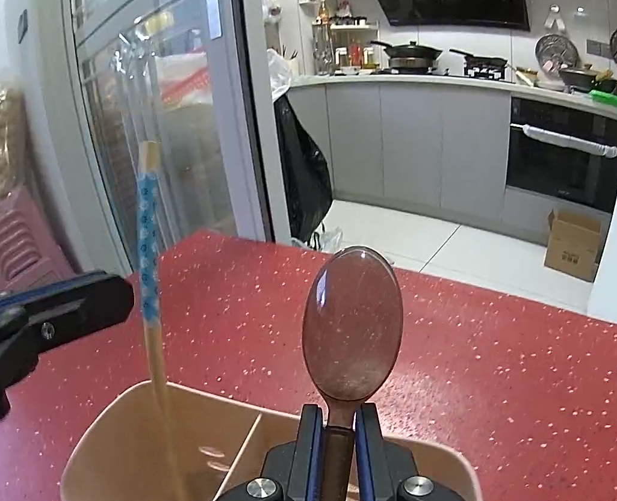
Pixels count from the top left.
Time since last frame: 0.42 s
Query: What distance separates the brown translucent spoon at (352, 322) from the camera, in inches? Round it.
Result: The brown translucent spoon at (352, 322) appears at a camera distance of 4 inches.
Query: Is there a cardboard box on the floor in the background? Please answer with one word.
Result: Yes
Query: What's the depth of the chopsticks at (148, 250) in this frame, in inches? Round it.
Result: The range from the camera to the chopsticks at (148, 250) is 6 inches.
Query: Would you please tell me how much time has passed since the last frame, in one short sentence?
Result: It has been 0.42 s since the last frame.
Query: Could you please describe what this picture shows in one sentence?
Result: A gripper holds a brown translucent spoon over a beige divided container on a speckled red tabletop, with a kitchen in the background.
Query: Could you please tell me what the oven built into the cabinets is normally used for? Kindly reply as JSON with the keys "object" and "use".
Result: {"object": "oven", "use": "baking and roasting food"}
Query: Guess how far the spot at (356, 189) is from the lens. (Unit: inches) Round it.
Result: In this image, the depth of the spot at (356, 189) is roughly 88 inches.
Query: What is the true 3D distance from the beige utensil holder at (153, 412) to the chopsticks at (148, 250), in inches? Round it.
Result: Between the beige utensil holder at (153, 412) and the chopsticks at (148, 250), the distance is 3 inches.
